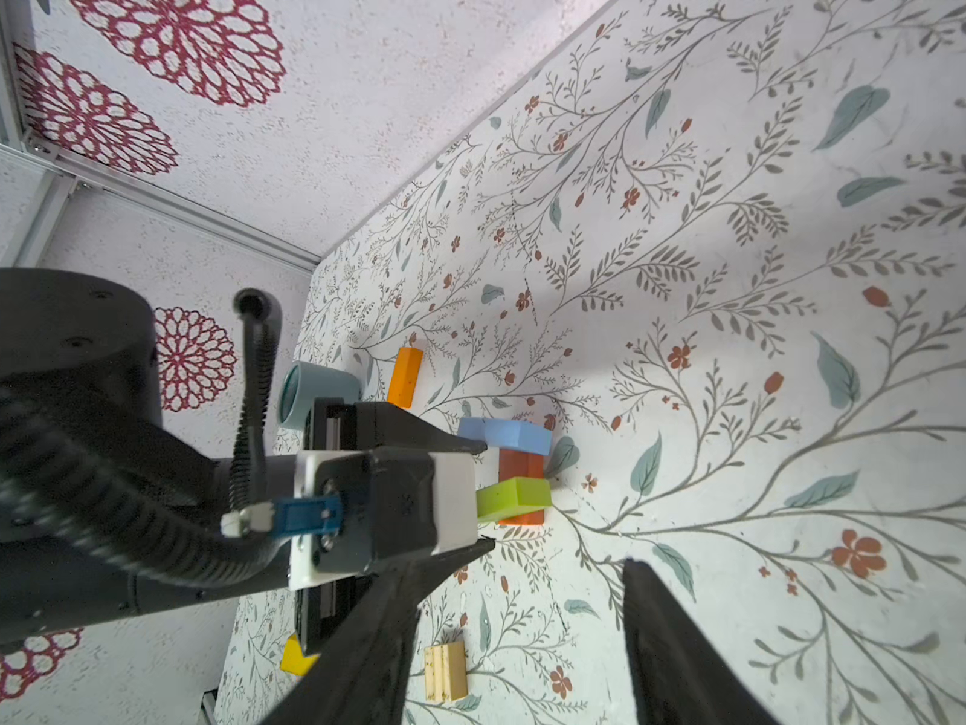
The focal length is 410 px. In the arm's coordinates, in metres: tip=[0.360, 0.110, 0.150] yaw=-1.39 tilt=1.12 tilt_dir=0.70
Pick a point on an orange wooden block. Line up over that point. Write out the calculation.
Orange wooden block: pixel (517, 462)
Where the gripper would land: (732, 565)
Error right in the image ≈ -0.119 m
Error up in the image ≈ 0.056 m
Image right, in the arm's axes = (cos(yaw), sin(yaw)) = (cos(-1.39), sin(-1.39)) = (0.180, -0.984)
Image up, in the arm's axes = (-sin(yaw), cos(yaw)) = (0.984, 0.180)
Move = error right · image right + error up · image up = -0.119 · (0.180, -0.984) + 0.056 · (0.984, 0.180) = (0.034, 0.127) m
Goal = tip + move = (0.360, 0.110) + (0.034, 0.127) = (0.394, 0.237) m
Distance to move = √(0.034² + 0.127²) = 0.131 m
Already lined up (within 0.02 m)? 0.131 ≥ 0.02, so no
